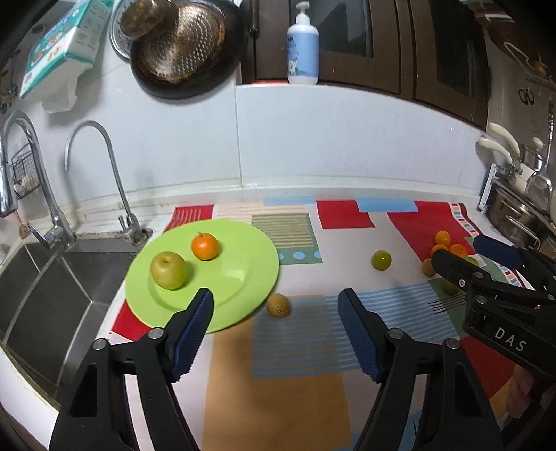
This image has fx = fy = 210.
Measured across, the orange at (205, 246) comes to 4 centimetres.
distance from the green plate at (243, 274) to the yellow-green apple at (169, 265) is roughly 10 centimetres
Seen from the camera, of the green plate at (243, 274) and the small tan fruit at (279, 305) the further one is the green plate.
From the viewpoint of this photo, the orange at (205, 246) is 29 centimetres away.
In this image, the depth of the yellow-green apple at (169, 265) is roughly 23 centimetres.
